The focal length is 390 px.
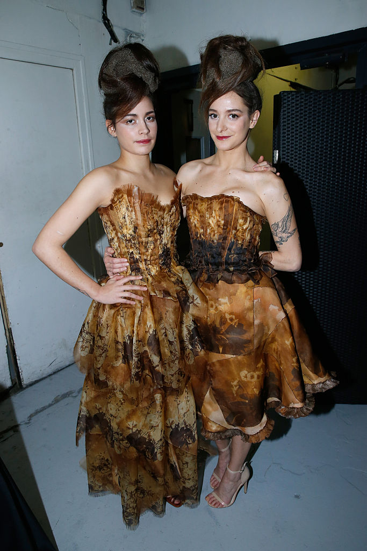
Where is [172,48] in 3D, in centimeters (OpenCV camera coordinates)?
(-8, -176, 299)

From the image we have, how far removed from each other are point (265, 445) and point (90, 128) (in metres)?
2.37

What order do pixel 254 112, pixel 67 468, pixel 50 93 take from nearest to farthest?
1. pixel 254 112
2. pixel 67 468
3. pixel 50 93

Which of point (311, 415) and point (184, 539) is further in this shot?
point (311, 415)

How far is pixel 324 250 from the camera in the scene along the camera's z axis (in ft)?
7.11

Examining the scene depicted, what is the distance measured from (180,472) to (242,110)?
1424mm

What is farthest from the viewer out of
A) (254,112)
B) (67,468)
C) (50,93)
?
(50,93)

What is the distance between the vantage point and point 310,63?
2.48 metres

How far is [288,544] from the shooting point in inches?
59.7

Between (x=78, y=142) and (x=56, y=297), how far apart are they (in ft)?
3.66

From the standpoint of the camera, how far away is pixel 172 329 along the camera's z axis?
1459 mm

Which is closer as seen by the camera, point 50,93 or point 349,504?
point 349,504

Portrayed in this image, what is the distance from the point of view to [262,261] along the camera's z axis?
1.57 m

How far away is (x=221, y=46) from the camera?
4.53 feet

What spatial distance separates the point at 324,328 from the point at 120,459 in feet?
4.54

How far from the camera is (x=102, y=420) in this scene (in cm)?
153

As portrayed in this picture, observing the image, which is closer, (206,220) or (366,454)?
(206,220)

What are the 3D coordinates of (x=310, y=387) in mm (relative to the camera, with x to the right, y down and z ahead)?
(516, 454, 1563)

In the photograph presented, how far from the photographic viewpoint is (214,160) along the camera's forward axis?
5.18ft

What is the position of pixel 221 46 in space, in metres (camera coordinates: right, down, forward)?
(0.14, -0.82, 1.38)

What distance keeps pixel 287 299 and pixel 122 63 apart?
3.59 feet

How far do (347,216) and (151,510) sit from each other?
5.70 ft

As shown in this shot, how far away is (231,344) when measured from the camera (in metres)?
1.46
